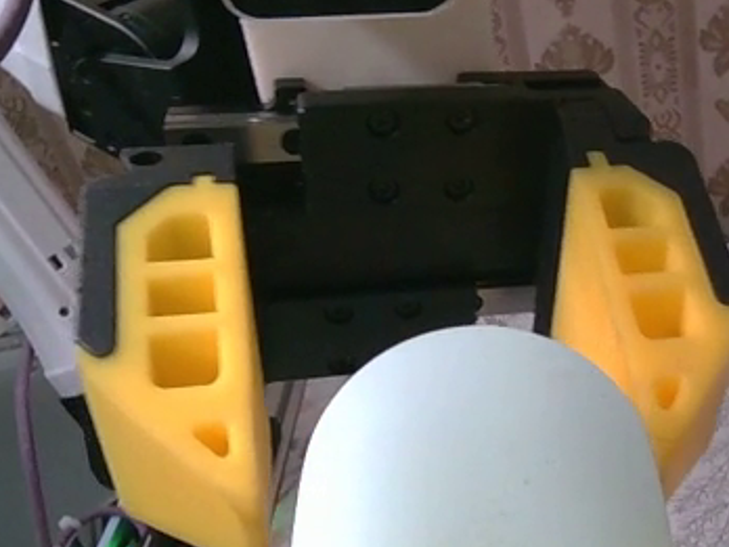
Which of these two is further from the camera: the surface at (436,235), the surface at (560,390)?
the surface at (436,235)
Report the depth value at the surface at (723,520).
0.441 m
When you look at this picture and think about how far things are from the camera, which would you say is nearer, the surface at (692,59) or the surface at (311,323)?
the surface at (311,323)
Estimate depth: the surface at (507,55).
0.706 m
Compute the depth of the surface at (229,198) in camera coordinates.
0.147 m
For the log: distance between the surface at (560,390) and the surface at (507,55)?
0.657 m
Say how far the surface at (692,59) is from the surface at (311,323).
0.620 m
